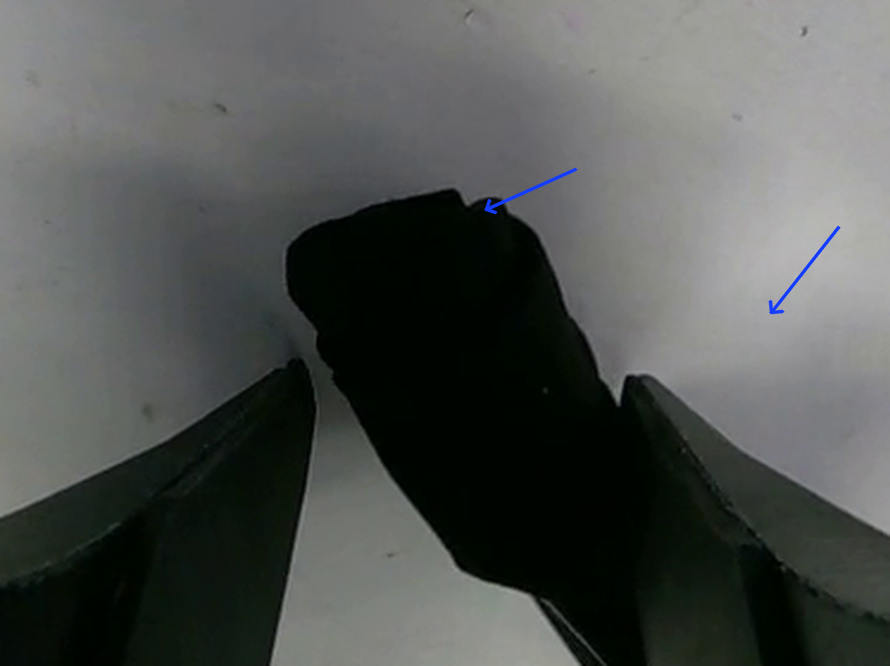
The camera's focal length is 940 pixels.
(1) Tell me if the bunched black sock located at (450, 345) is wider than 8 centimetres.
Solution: no
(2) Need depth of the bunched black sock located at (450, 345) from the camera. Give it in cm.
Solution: About 14.2 centimetres.
